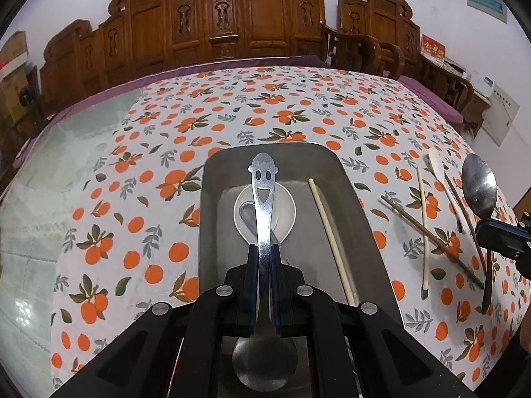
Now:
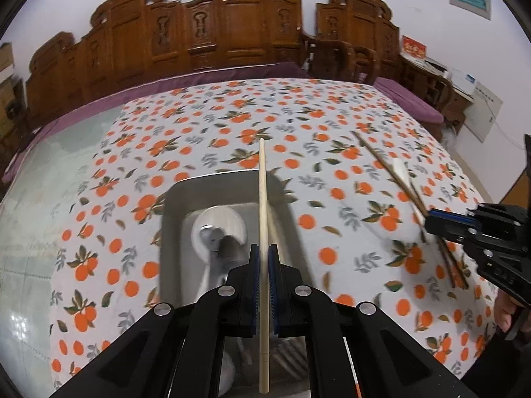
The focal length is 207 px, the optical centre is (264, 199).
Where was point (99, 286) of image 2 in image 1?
[114, 271]
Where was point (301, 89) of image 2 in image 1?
[331, 78]
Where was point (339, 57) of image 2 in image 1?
[364, 52]
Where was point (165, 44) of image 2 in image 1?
[186, 33]
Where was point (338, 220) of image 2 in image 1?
[384, 204]
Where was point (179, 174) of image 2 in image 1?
[213, 149]
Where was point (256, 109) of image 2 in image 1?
[290, 92]
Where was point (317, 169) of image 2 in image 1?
[358, 153]
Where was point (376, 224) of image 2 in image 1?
[418, 210]
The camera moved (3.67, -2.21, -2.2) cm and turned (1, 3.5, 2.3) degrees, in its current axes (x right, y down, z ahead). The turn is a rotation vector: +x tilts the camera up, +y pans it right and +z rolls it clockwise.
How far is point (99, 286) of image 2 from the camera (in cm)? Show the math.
In image 1: (114, 271)
Lens distortion: too large to triangulate
Depth by eye ≈ 17.2 cm
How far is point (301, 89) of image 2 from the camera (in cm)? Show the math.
In image 1: (331, 78)
Lens distortion: too large to triangulate
Depth by eye ≈ 50.7 cm
